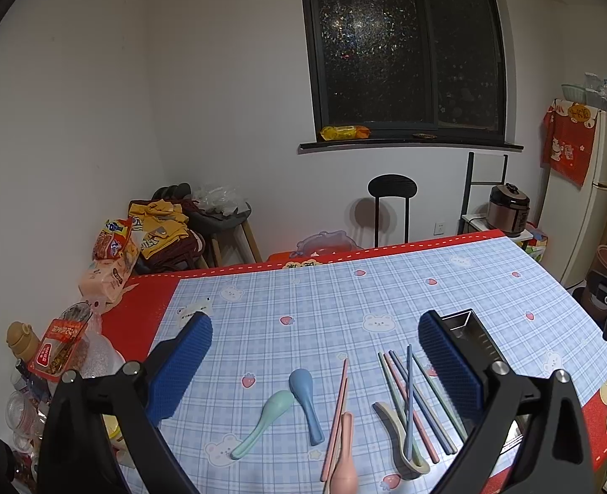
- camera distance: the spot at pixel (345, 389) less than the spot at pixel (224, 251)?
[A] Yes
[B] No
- [A] Yes
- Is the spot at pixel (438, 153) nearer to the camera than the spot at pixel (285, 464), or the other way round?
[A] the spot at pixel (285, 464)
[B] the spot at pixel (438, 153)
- [A] the spot at pixel (285, 464)
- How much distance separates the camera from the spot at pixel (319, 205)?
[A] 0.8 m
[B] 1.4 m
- [B] 1.4 m
